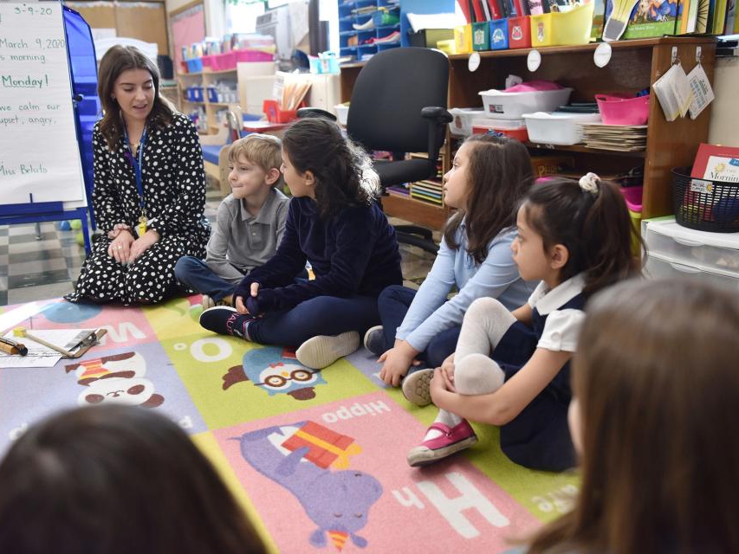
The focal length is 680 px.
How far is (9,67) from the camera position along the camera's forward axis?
2485mm

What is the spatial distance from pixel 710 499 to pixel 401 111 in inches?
92.0

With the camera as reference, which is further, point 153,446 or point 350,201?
point 350,201

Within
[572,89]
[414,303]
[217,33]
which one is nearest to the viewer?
[414,303]

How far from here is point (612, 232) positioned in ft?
3.83

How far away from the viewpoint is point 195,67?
6169mm

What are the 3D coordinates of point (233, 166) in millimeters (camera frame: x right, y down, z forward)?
(-426, -346, 2119)

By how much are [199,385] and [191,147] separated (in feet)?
3.41

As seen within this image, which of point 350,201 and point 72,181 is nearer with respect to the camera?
point 350,201

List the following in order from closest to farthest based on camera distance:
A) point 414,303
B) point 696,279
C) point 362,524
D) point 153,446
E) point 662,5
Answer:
point 153,446, point 696,279, point 362,524, point 414,303, point 662,5

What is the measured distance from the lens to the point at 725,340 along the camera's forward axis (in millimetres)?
471

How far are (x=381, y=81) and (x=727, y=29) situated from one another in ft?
4.09

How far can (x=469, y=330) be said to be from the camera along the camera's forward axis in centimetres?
134

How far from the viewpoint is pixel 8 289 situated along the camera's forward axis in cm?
252

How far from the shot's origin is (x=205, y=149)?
4750mm

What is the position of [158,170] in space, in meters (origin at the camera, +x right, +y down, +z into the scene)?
(-0.72, -0.37, 2.33)

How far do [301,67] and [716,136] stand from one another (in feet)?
9.21

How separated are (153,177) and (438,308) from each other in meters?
1.25

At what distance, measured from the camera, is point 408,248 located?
2.99m

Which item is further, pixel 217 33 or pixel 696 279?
pixel 217 33

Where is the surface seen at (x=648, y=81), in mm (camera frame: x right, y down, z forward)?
(953, -667, 2307)

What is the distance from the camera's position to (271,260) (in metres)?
1.95

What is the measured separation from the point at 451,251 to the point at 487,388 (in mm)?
527
